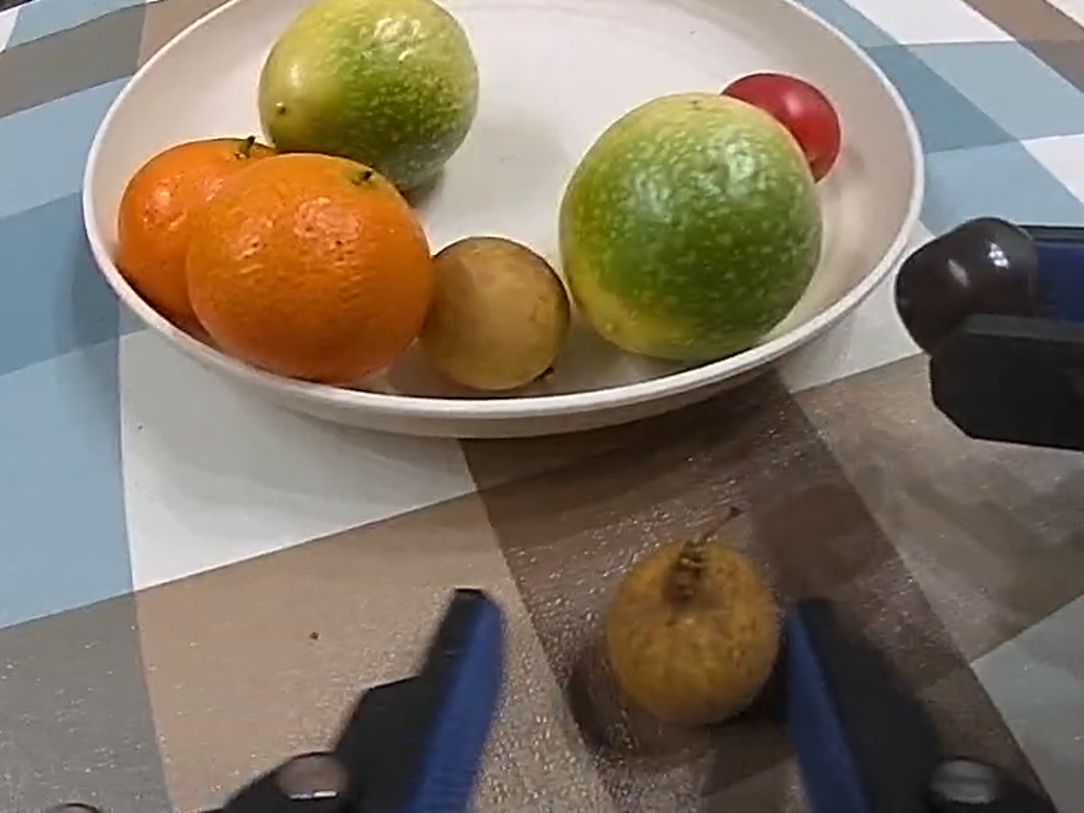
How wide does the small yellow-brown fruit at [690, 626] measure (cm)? 2.4 centimetres
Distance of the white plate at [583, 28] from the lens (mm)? 247 millimetres
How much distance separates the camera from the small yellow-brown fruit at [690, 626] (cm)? 11.0 centimetres
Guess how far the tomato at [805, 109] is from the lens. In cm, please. 18.3 centimetres
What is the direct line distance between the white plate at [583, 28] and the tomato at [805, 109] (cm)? 9.8 centimetres
